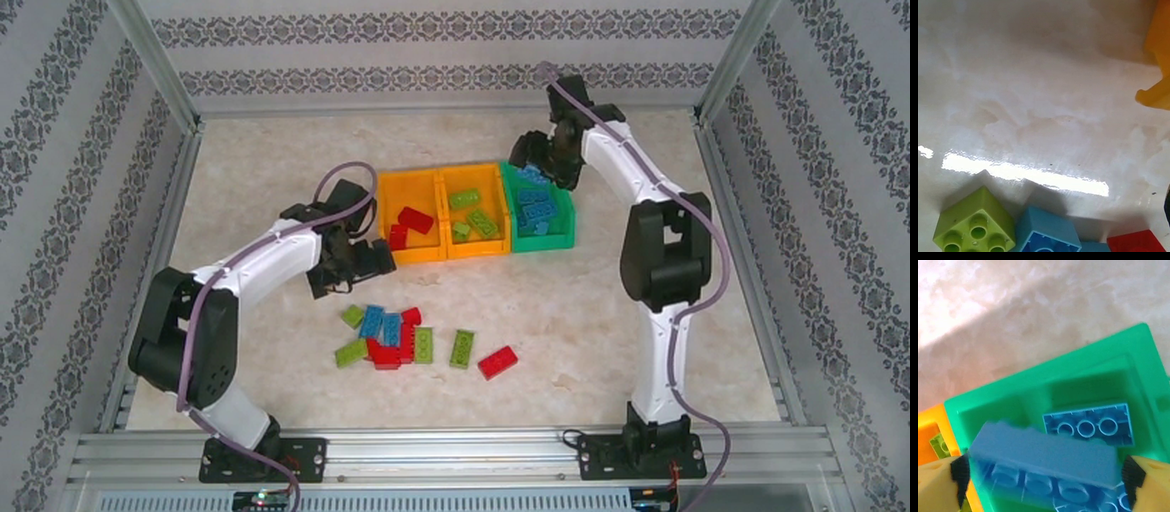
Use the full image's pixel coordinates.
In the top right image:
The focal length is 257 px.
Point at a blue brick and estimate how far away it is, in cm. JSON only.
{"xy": [1047, 236], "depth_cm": 13.3}
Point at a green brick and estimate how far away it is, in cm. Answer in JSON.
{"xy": [975, 229], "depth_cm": 13.1}
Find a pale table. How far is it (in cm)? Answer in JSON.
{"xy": [995, 57], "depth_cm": 12.8}
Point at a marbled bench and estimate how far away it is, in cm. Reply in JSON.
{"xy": [995, 69], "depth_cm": 13.0}
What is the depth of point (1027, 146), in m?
0.144
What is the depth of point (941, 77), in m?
0.127
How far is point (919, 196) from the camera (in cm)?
14.2
